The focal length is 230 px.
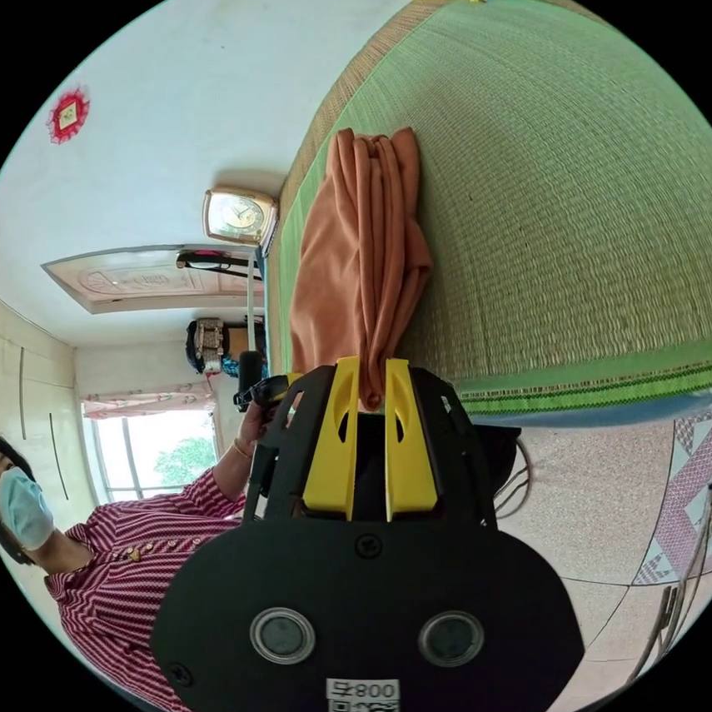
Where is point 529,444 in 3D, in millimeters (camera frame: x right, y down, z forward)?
(584, 296, 618)

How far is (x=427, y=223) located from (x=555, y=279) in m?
0.16

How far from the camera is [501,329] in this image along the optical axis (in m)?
0.17

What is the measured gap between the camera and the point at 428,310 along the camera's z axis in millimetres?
244

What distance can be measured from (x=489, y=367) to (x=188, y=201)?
1439 millimetres

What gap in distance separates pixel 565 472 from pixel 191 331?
309.7 centimetres

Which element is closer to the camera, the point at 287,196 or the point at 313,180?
the point at 313,180

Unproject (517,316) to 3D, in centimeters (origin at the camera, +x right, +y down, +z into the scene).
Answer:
(13.1, -3.4, 16.1)

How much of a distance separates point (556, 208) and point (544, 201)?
0.52 inches

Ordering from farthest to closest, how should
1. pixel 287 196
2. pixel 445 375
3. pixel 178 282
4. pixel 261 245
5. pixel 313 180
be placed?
pixel 178 282 → pixel 261 245 → pixel 287 196 → pixel 313 180 → pixel 445 375

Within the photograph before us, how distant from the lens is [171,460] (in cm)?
273.1

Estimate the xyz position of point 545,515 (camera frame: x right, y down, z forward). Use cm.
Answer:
(65.0, 54.7, 51.5)

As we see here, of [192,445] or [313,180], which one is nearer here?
[313,180]

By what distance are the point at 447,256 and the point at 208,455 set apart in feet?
13.06

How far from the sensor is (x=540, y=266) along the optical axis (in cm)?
14.0

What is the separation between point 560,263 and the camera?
125mm

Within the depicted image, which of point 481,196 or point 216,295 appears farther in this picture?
point 216,295

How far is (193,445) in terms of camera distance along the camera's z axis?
290.0cm

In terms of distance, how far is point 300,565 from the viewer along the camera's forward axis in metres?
0.04

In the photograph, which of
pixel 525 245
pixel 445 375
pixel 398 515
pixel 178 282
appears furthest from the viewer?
pixel 178 282

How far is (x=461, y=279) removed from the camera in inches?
8.19

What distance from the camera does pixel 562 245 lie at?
12.2 cm

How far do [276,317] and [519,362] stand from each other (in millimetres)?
1000
